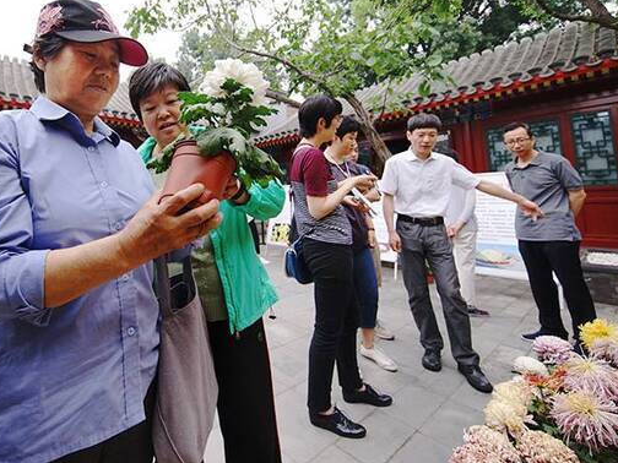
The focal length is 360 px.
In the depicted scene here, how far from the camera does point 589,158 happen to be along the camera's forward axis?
5.78 meters

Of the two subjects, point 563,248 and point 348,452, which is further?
point 563,248

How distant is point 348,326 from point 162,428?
4.91 ft

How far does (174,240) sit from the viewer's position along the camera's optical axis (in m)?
0.70

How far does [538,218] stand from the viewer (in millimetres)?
2946

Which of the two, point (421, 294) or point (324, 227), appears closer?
point (324, 227)

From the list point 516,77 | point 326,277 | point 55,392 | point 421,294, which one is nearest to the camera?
point 55,392

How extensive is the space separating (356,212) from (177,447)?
181 cm

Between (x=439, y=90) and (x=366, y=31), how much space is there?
309 centimetres

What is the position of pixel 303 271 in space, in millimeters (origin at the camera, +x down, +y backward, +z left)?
(249, -2229, 32)

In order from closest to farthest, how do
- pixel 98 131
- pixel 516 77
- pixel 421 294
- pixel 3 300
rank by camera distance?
1. pixel 3 300
2. pixel 98 131
3. pixel 421 294
4. pixel 516 77

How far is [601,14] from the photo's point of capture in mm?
4071

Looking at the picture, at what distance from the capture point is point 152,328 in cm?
96

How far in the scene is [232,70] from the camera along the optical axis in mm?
901

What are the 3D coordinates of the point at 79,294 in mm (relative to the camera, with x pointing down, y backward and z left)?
(121, -694, 442)

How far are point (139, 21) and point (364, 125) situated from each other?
394cm

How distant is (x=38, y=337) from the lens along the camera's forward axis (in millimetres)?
760

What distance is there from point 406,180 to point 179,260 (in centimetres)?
223

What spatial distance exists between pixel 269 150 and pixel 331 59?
218 inches

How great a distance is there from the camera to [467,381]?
2639 millimetres

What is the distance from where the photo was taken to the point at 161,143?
4.92 feet

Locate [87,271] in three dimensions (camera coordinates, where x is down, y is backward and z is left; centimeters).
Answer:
(7, -68, 42)

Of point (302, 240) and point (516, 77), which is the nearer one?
point (302, 240)
